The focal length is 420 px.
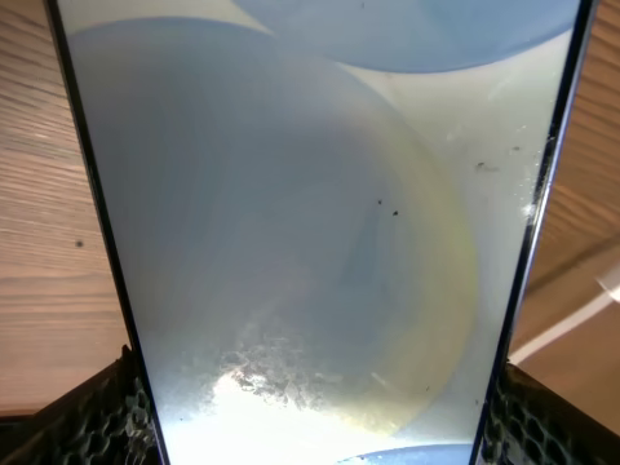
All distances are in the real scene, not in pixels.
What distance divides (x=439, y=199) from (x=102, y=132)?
0.181 ft

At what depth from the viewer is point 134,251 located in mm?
76

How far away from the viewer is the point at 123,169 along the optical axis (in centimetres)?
7.0

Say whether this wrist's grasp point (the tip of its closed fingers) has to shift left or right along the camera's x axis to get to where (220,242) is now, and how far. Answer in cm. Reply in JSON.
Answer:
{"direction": "left", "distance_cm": 1.8}

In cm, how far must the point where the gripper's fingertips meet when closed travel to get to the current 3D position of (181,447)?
3.6

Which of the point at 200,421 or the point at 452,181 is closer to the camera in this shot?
the point at 452,181

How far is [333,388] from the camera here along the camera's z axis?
0.291 feet

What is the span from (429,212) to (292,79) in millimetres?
31

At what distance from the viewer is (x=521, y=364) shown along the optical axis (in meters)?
0.62

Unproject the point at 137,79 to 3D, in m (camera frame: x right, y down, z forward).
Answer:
(-0.026, -0.023, 0.064)

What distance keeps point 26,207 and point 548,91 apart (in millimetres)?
237

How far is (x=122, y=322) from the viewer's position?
1.001 feet

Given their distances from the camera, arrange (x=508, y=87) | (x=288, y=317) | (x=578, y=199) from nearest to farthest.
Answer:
1. (x=508, y=87)
2. (x=288, y=317)
3. (x=578, y=199)

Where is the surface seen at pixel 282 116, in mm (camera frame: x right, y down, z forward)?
(-4, -18, 65)

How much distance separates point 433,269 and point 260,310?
33 mm

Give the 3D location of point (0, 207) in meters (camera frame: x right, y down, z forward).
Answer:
(-0.154, -0.013, 0.212)

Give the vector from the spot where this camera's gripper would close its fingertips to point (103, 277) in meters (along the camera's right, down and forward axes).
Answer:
(-0.131, -0.006, 0.171)

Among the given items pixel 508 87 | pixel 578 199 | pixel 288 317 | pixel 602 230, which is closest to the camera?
pixel 508 87

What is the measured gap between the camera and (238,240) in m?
0.07

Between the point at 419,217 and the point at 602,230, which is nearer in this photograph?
the point at 419,217

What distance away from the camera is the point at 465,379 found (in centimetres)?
8.6

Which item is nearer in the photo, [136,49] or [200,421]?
[136,49]

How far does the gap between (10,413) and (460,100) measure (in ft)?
1.47

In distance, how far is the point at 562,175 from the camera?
0.989 feet

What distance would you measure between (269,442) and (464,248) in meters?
0.06

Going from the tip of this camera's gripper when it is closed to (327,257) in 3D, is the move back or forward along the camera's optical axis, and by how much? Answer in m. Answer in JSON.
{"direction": "back", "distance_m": 0.020}

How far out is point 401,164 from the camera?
67mm
